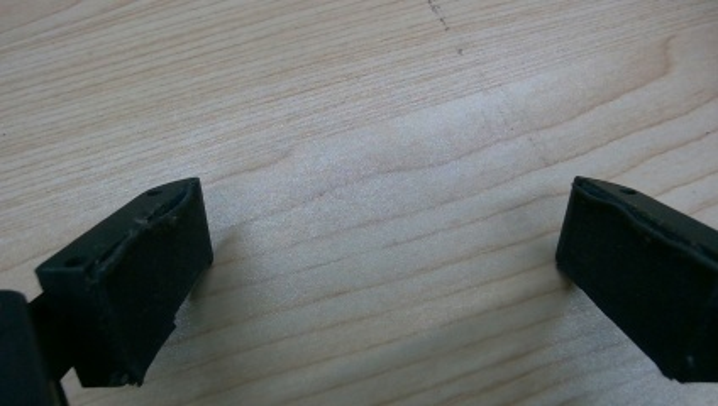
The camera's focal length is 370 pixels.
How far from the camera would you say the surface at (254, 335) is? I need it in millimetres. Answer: 86 mm
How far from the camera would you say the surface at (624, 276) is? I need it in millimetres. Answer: 68 mm
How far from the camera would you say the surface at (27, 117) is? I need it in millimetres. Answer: 109 mm
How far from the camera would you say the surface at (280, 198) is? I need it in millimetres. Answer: 100 mm
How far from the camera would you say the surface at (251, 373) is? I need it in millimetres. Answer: 83 mm
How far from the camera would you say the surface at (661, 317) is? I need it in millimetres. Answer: 62 mm
